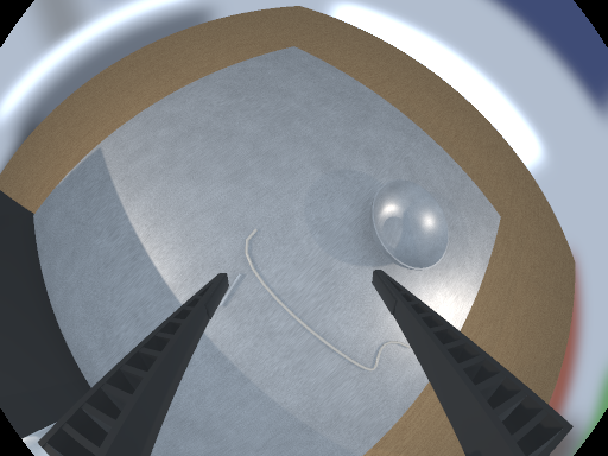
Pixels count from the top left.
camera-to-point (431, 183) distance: 52cm
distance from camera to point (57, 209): 32cm
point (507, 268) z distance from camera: 158cm
